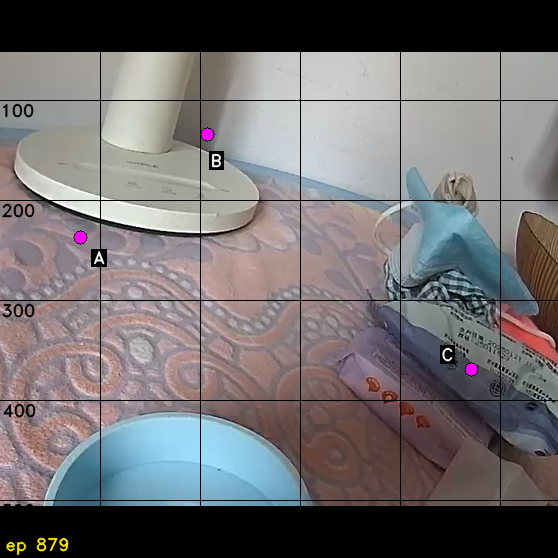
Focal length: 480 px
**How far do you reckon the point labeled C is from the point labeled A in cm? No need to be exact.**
19

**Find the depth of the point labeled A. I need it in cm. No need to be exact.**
22

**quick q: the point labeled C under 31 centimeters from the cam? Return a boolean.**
true

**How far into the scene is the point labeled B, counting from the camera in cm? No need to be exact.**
41

